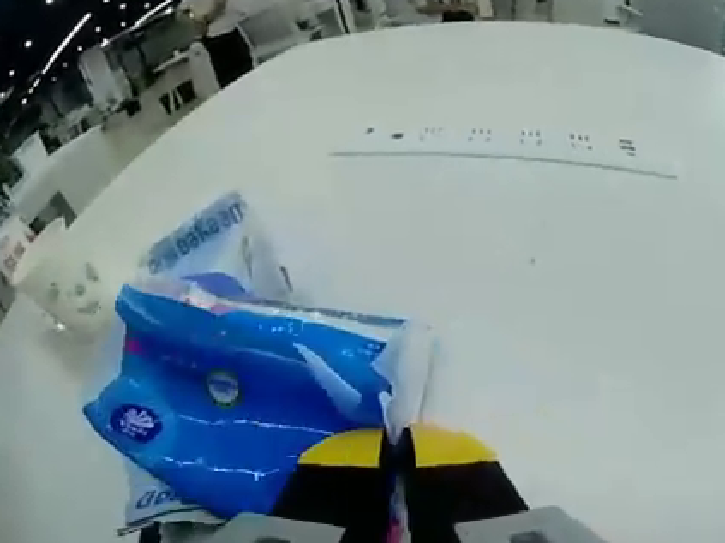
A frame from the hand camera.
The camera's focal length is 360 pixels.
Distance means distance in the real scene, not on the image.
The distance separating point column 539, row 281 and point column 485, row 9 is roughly 294.5 cm.
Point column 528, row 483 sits 10.7 cm from the camera.
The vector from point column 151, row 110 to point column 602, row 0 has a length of 568.1 cm.
